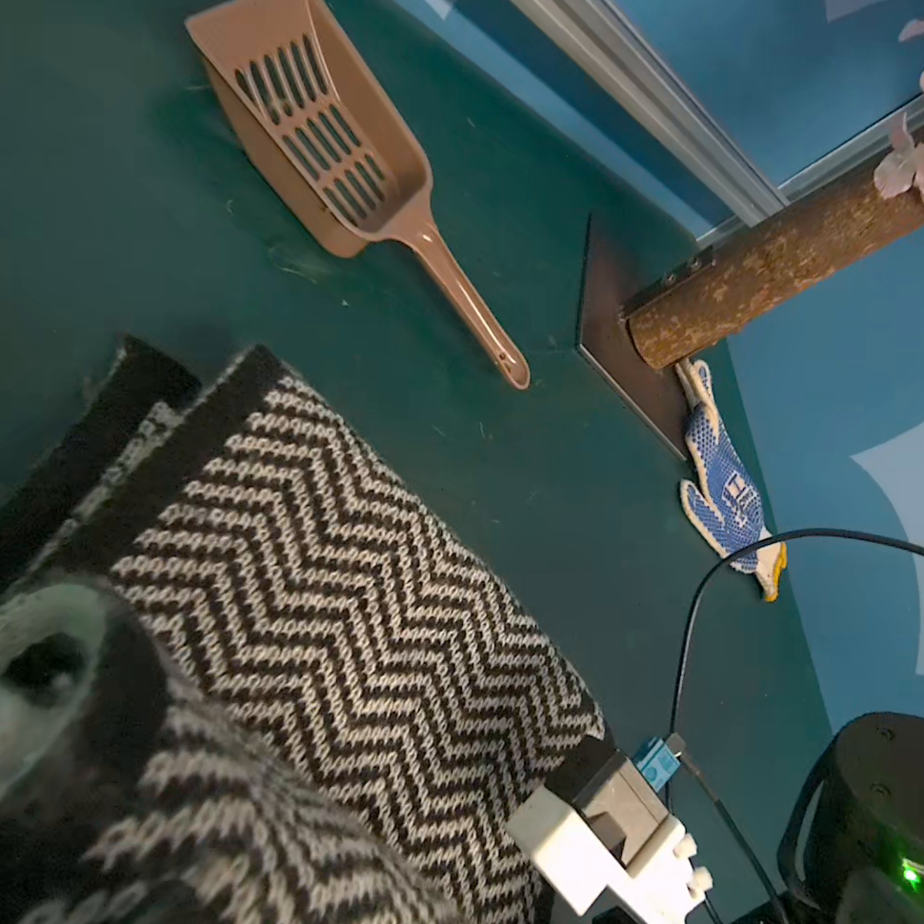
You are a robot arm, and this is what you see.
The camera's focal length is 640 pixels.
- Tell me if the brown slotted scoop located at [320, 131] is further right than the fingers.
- no
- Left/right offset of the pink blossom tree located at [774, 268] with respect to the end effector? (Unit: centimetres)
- It's 16.5 centimetres to the right.
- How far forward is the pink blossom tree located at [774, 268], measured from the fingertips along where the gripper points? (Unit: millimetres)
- Roughly 373 millimetres ahead of the tips.
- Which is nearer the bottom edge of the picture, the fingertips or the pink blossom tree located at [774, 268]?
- The fingertips are nearer the bottom of the picture than the pink blossom tree located at [774, 268].
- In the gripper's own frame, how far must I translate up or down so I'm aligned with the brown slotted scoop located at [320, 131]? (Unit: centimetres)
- Shift 9.7 centimetres up.
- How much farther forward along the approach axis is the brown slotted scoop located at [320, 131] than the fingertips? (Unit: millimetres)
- 256 millimetres more.
